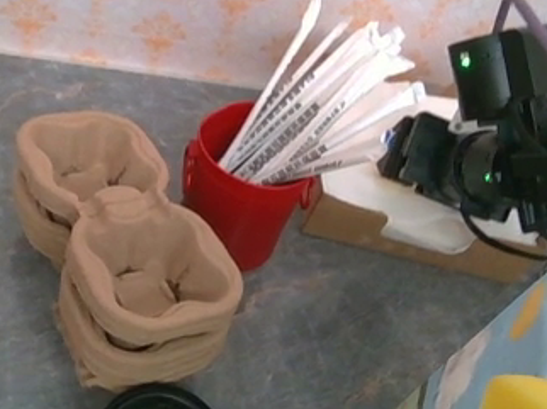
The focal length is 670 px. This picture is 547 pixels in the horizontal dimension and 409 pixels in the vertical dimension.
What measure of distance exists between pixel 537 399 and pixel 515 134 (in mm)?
406

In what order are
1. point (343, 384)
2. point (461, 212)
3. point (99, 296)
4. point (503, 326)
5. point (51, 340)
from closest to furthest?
point (503, 326) < point (99, 296) < point (51, 340) < point (343, 384) < point (461, 212)

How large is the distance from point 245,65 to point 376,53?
0.274 m

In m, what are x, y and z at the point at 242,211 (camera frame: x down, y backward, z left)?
(0.005, -0.520, 0.025)

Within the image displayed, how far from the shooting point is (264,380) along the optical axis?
529mm

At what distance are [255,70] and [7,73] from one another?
0.277 meters

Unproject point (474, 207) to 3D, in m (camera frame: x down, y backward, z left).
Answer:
(0.001, -0.538, -0.150)

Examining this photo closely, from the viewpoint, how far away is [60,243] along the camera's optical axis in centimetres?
46.9

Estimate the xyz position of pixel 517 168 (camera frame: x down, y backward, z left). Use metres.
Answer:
(-0.024, -0.464, -0.156)

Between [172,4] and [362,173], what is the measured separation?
26.3 centimetres

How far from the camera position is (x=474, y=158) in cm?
50.3

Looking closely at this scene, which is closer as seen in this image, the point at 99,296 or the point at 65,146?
the point at 99,296

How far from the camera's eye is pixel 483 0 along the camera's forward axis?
730mm

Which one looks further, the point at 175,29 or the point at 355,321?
the point at 175,29

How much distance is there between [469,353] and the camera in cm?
37.0

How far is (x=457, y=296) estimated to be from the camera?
25.27 inches

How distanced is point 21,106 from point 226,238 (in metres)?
0.258

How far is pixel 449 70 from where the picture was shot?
797mm

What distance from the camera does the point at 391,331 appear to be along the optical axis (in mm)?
594

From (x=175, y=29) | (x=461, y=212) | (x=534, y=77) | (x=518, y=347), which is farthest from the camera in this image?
(x=175, y=29)

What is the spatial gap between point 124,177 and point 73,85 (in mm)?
204

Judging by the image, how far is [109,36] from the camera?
0.702 m

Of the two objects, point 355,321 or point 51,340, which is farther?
point 355,321
